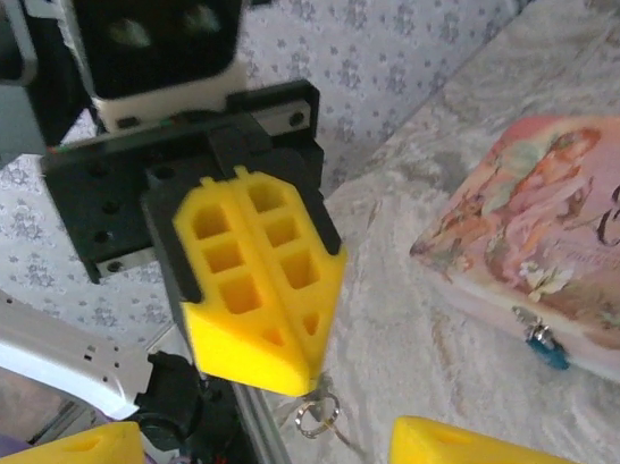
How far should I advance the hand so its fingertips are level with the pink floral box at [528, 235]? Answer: 25.0 centimeters.
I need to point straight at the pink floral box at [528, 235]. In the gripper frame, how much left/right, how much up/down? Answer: 20.7 centimeters right, 4.7 centimeters down.
